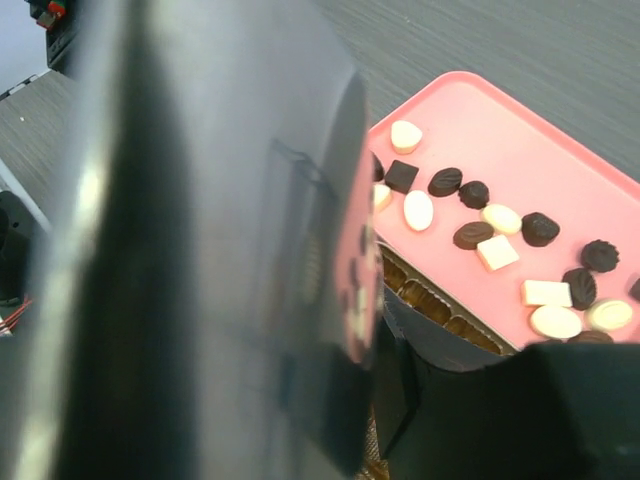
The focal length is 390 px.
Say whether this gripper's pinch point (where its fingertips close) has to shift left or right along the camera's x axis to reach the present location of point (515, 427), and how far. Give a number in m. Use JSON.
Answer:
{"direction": "right", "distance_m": 0.023}

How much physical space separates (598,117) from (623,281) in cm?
18.9

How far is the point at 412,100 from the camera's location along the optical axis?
426mm

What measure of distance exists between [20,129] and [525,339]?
581 mm

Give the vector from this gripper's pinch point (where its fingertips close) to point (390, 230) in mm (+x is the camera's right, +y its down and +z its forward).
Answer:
(68, -27, 223)

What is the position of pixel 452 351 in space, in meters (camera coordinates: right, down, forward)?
(0.026, 0.022, 0.078)

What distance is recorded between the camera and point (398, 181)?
37.8 centimetres

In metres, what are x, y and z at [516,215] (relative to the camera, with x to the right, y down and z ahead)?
(0.186, -0.023, 0.371)

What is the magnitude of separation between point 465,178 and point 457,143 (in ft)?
0.143

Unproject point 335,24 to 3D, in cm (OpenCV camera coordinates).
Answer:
(1.8, -27.6, 49.9)

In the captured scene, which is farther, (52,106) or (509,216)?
(52,106)

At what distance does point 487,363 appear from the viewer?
61mm

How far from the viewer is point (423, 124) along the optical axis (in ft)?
1.390

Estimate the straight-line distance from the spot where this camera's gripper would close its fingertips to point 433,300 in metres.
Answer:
0.189

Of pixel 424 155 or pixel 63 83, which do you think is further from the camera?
pixel 63 83

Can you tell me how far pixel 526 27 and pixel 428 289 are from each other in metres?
0.387

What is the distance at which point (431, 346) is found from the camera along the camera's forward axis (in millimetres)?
81

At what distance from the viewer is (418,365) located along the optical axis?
6.8cm

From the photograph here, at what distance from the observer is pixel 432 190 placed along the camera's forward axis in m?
0.386

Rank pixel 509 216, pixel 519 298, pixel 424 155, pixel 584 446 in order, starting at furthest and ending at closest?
pixel 424 155 → pixel 509 216 → pixel 519 298 → pixel 584 446

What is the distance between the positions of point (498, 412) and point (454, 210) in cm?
35.6

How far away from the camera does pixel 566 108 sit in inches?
16.85

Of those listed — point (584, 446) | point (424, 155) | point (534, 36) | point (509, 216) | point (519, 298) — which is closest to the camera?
point (584, 446)

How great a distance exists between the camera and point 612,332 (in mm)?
322

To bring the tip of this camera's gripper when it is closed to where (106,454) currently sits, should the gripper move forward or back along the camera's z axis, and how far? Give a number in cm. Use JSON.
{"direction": "back", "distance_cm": 10.4}

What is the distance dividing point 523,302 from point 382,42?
346 millimetres

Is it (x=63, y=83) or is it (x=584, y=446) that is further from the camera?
(x=63, y=83)
